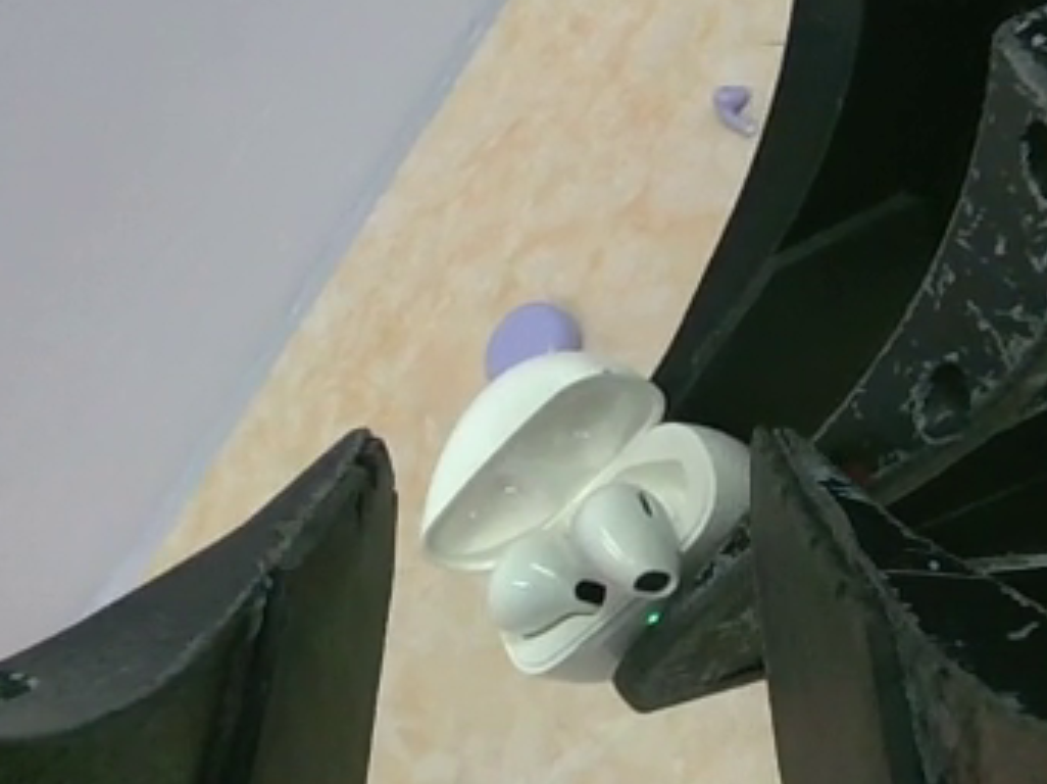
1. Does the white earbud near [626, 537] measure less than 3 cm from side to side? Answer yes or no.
Yes
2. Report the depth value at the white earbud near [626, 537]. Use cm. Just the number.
16.5
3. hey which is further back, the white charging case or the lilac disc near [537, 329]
lilac disc
